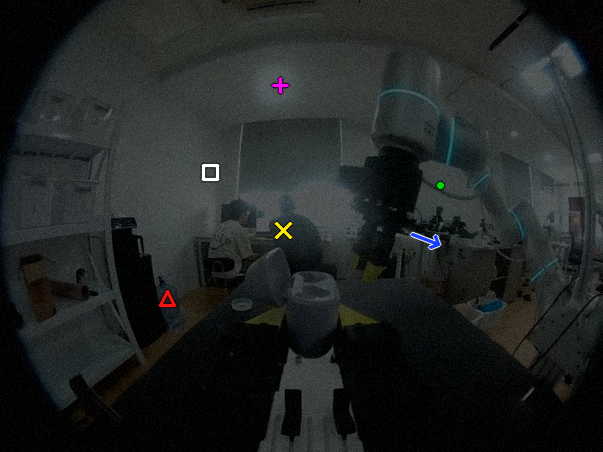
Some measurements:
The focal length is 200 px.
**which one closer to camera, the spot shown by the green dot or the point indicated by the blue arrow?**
point indicated by the blue arrow

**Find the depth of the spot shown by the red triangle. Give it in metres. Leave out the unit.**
1.33

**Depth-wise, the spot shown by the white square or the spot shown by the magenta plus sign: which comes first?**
spot shown by the magenta plus sign

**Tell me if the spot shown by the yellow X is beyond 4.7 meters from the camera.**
no

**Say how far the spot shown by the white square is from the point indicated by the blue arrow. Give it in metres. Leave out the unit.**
3.19

